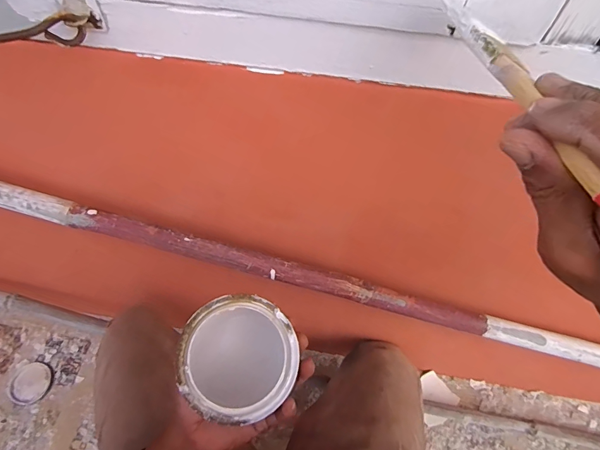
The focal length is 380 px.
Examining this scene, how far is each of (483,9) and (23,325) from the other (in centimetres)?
112.7

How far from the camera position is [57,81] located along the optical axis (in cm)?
62.0

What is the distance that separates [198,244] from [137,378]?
10.85 inches

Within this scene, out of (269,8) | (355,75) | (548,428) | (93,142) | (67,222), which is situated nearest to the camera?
(269,8)

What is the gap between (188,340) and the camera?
328 mm

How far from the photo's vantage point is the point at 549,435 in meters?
0.846

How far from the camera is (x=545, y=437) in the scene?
846 mm

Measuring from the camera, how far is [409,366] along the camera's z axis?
0.767m

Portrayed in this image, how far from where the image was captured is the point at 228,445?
1.265 feet

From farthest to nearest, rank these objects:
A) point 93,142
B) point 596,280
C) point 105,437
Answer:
1. point 93,142
2. point 105,437
3. point 596,280

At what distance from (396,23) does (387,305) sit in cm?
37.6

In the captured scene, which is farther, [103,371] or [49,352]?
[49,352]

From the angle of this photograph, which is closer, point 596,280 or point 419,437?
point 596,280

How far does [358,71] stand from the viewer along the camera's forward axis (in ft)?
1.025

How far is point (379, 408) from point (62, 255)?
1175 mm

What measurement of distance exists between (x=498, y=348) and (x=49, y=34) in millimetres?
1048

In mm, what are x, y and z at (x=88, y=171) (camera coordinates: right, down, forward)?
(-454, -114, 796)

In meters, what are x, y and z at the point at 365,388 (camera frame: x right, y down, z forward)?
(0.115, 0.289, 0.677)

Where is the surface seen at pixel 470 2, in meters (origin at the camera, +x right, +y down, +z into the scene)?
(0.112, -0.146, 0.254)

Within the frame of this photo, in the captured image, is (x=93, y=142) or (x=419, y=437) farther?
(x=93, y=142)

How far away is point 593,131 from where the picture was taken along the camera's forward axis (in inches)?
6.08

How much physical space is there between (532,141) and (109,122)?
0.767 metres

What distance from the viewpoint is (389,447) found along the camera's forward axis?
0.584 metres
